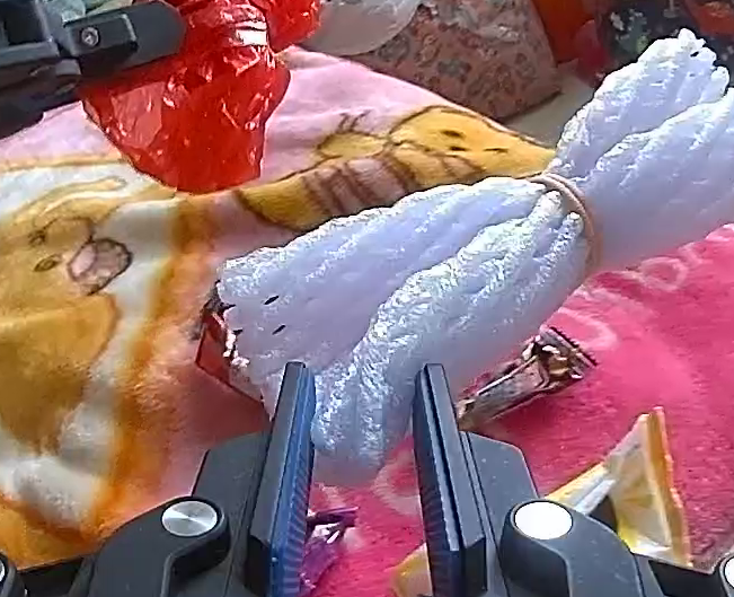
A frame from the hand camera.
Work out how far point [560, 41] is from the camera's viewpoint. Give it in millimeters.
Its depth is about 1545 millimeters.
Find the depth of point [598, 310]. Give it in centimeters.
Point [598, 310] sits about 33.2 centimeters away.
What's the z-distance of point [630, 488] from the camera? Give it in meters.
It's about 0.229 meters away.
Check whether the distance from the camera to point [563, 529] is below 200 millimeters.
Yep.
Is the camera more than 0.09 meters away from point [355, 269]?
Yep.
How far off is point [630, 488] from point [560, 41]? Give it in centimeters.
About 153.1 centimeters.
